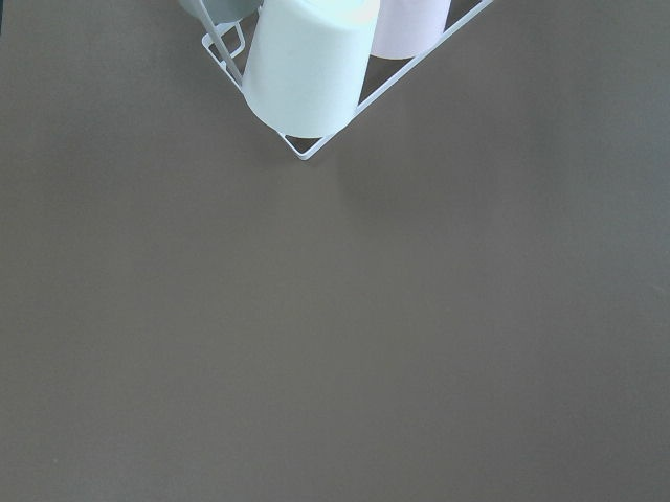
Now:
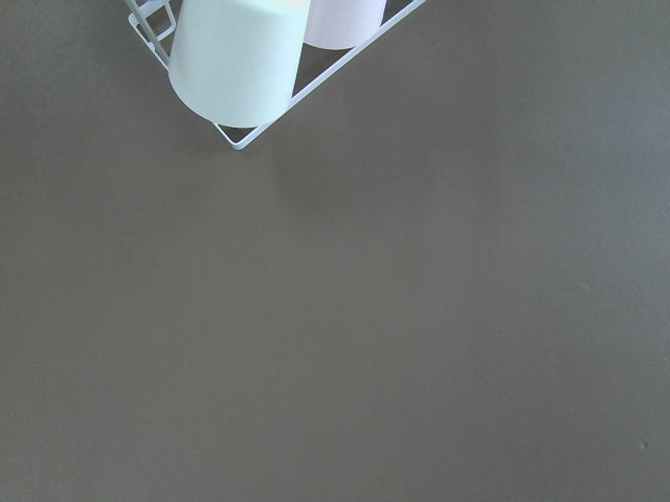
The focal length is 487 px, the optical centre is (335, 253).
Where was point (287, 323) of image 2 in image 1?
[353, 327]
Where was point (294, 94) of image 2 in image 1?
[360, 103]
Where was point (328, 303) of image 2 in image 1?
[393, 308]
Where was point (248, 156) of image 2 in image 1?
[314, 165]
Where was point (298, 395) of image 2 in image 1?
[365, 399]
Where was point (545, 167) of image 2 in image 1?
[616, 168]
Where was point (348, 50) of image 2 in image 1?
[410, 59]
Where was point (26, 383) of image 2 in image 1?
[111, 382]
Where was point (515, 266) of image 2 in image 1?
[586, 269]
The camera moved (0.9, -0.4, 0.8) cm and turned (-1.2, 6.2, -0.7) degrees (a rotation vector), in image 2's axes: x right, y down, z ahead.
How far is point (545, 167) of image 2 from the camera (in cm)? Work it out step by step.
Match in image 1: (616, 168)
Lens distortion: small
Without the rotation = (616, 168) rotated by (1.2, -6.2, 0.7) degrees = (552, 165)
Shift in x = 552 - 545 = 7 px, too small to triangulate
Depth by eye ≈ 39.1 cm
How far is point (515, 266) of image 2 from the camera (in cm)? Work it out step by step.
Match in image 1: (586, 269)
Lens distortion: small
Without the rotation = (586, 269) rotated by (1.2, -6.2, 0.7) degrees = (522, 261)
Shift in x = 522 - 515 = 7 px, too small to triangulate
Depth by eye ≈ 38.4 cm
